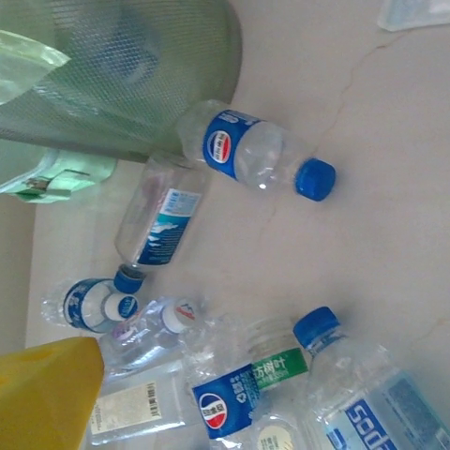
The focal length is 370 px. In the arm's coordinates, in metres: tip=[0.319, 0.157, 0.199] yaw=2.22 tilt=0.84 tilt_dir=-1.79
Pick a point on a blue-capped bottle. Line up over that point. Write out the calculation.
Blue-capped bottle: at (376, 394)
Going straight down, the gripper lands at: (448, 308)
Offset right in the picture ≈ -0.031 m
Offset up in the picture ≈ -0.047 m
Picture right, in the arm's axes = (cos(yaw), sin(yaw)) = (cos(2.22), sin(2.22)) = (-0.605, 0.797)
Picture up, in the arm's axes = (-sin(yaw), cos(yaw)) = (-0.797, -0.605)
Move = offset right * picture right + offset up * picture up = -0.031 * (-0.605, 0.797) + (-0.047) * (-0.797, -0.605) = (0.056, 0.004) m
Target = tip + move = (0.319, 0.157) + (0.056, 0.004) = (0.375, 0.161) m
Distance to move = sqrt(0.056^2 + 0.004^2) = 0.056 m
Lined up before the move (within 0.02 m)? 0.056 >= 0.02, so no
